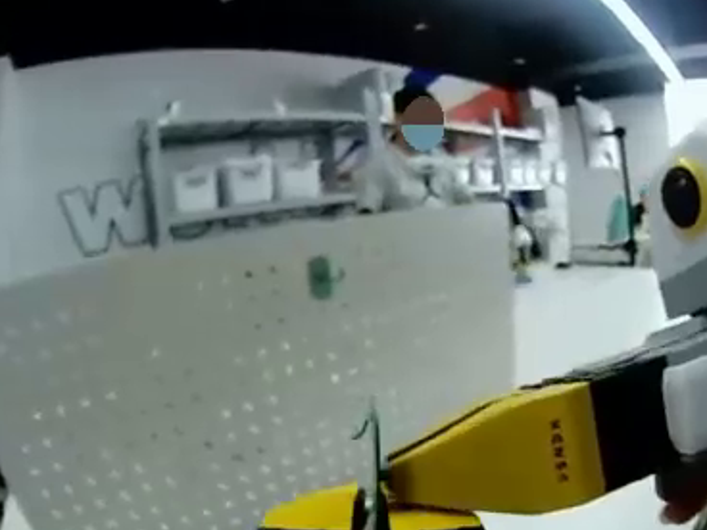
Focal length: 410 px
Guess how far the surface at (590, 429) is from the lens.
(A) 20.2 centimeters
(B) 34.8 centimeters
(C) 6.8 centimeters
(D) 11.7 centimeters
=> (C)
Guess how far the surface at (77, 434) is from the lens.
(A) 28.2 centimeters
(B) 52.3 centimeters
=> (A)
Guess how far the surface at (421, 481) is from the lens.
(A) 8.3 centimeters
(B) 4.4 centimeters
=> (A)
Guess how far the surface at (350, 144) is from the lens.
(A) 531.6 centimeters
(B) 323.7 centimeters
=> (B)
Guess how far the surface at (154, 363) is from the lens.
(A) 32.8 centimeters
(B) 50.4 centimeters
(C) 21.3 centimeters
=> (A)
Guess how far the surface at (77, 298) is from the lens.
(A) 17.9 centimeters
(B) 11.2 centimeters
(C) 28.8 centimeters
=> (C)
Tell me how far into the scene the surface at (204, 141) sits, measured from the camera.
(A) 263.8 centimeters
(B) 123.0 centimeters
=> (A)
